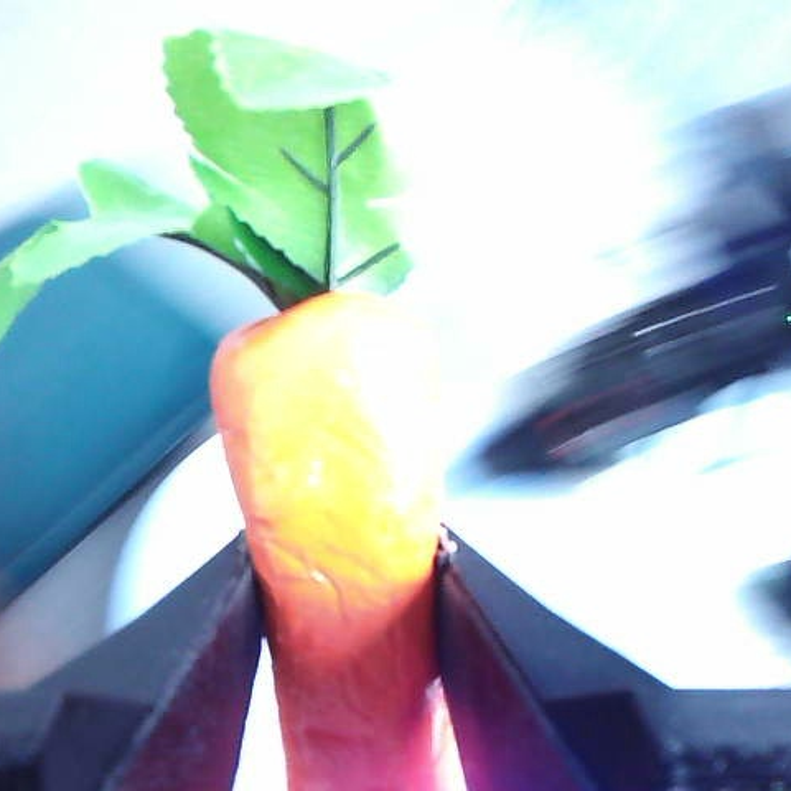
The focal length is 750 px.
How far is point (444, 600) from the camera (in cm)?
11.1
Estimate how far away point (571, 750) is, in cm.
5.2
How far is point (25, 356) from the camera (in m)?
0.385
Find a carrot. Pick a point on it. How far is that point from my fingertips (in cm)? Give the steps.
Where the fingertips would meet: pixel (353, 576), depth ≈ 12.3 cm
Carrot: pixel (327, 495), depth ≈ 10.9 cm
Forward = object depth - fingertip depth = 10.9 - 12.3 = -1.4 cm
Right of the fingertips ≈ -0.4 cm
Down from the fingertips ≈ -1.5 cm
Total distance = √(forward² + right² + down²) = √((-1.4)² + (-0.4)² + (-1.5)²) = 2.1 cm
